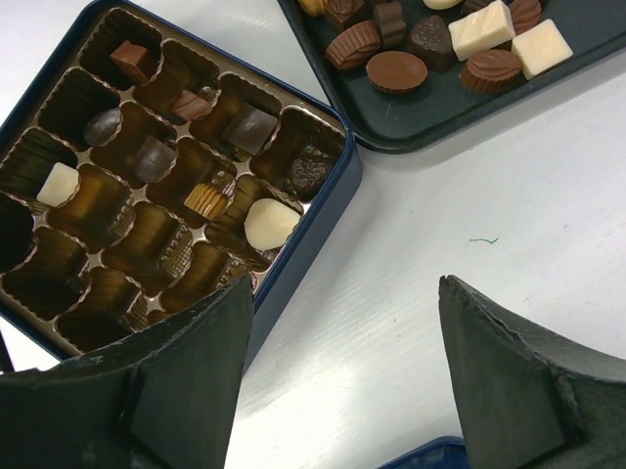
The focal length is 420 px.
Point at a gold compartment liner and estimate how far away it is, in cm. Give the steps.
Position in the image: (102, 263)
Edge pixels: (51, 339), (233, 63)
Size in the image = sqrt((233 - 51)^2 + (339 - 63)^2) = 331 px
Actual size: about 17.7 cm
Depth = focal length * actual size / size in the image = 420 * 17.7 / 331 = 22.5 cm
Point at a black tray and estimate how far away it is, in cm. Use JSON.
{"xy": [398, 122], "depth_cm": 27.1}
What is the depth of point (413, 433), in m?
0.244
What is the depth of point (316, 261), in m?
0.265
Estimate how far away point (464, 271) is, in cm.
25.5
